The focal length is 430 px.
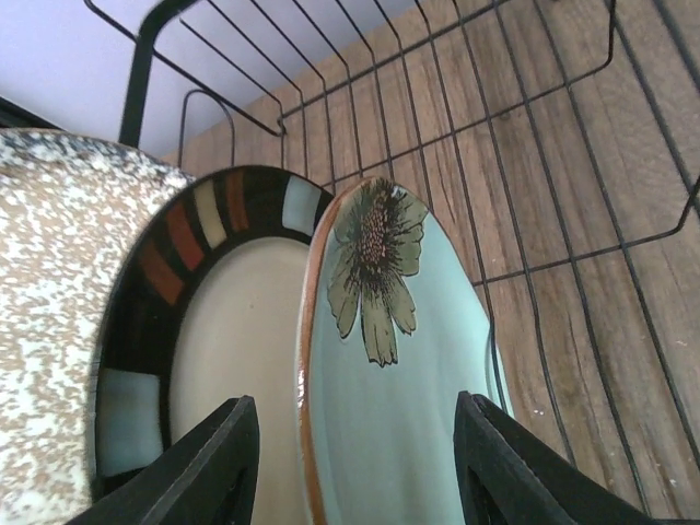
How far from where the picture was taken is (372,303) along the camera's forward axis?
16.6 centimetres

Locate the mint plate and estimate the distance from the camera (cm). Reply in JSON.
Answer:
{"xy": [384, 394], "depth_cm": 15.9}

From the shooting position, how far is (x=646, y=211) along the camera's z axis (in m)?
0.254

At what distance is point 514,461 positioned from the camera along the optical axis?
68mm

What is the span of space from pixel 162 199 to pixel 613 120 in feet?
0.979

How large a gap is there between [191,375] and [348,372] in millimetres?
58

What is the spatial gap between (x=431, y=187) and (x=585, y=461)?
20.7cm

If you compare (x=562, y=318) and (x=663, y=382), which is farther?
(x=562, y=318)

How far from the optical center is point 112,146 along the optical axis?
24.6 centimetres

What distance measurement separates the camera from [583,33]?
12.04 inches

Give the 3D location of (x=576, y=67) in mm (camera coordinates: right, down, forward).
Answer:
(158, -141, 301)

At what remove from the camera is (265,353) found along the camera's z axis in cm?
19.1

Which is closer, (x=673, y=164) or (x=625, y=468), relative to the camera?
(x=625, y=468)

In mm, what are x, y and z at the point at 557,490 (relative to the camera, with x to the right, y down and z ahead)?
(28, 31, 58)

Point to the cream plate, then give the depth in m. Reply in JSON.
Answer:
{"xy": [225, 329], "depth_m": 0.174}

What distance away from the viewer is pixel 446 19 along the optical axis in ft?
1.200

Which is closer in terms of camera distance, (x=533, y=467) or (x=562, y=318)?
(x=533, y=467)

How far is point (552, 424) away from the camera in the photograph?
247 mm

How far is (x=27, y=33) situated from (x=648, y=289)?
619 mm
